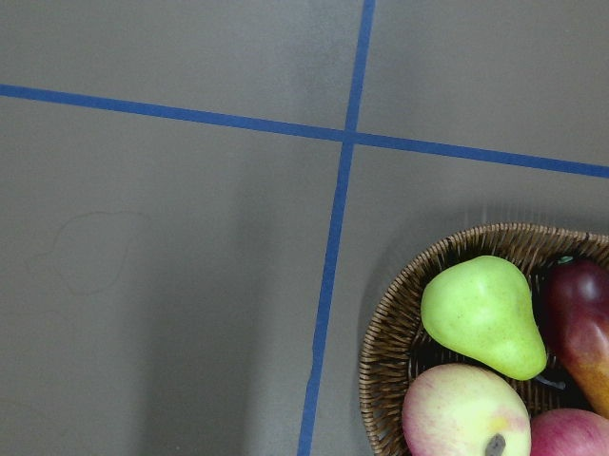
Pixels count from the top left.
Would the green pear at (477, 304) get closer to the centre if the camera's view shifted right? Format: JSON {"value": "yes"}
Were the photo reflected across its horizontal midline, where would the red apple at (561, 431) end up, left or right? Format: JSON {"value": "right"}
